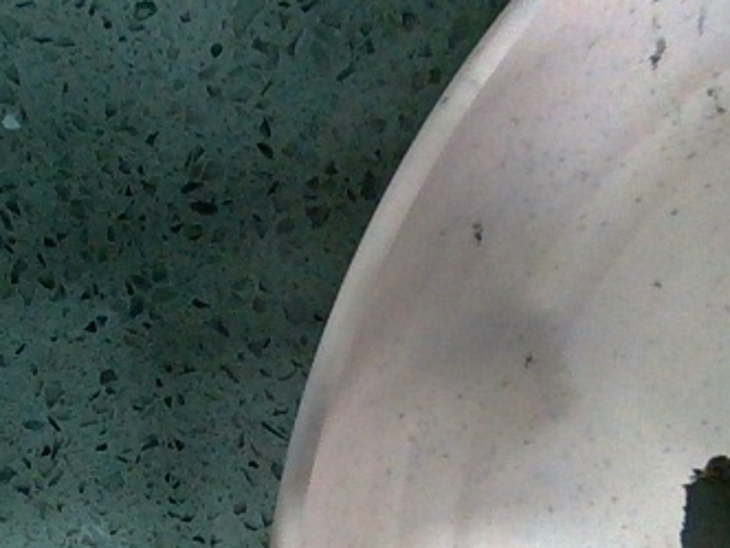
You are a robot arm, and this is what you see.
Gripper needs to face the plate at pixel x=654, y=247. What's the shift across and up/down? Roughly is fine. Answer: 2 inches right and 1 inch up
